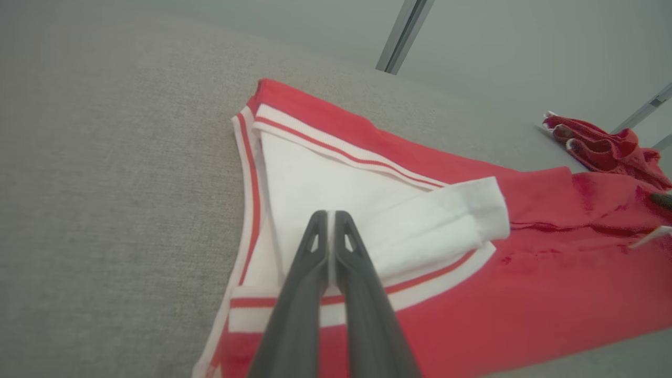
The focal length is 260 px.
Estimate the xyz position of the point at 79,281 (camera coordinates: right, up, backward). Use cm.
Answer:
(-10.0, -3.1, -9.4)

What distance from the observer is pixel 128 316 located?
0.308ft

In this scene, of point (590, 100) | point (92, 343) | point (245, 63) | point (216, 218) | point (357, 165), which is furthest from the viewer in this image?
point (590, 100)

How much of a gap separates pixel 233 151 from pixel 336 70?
8.15 inches

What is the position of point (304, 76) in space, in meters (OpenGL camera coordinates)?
(-0.033, 0.130, -0.264)

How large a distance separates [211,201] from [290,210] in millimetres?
44

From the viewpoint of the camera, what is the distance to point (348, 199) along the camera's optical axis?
0.456 feet

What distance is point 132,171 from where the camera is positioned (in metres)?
0.129

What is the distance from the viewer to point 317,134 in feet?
0.506

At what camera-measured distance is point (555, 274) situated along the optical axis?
17.1cm

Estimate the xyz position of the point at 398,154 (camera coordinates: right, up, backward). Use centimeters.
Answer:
(4.3, 3.3, -17.8)

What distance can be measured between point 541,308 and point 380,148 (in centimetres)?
13.9

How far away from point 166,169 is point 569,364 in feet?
0.852

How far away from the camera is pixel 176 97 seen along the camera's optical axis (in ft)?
0.578

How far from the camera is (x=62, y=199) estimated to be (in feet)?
0.359

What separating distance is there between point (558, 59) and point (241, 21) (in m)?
0.873

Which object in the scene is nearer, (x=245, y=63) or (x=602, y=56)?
(x=245, y=63)

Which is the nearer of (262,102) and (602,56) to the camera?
(262,102)

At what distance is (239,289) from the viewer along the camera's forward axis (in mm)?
104

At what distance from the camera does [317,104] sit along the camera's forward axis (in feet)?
0.543

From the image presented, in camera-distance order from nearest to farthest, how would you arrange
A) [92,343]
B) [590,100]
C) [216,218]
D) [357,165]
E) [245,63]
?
[92,343] < [216,218] < [357,165] < [245,63] < [590,100]

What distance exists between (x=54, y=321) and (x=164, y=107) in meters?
0.133

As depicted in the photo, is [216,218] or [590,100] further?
[590,100]
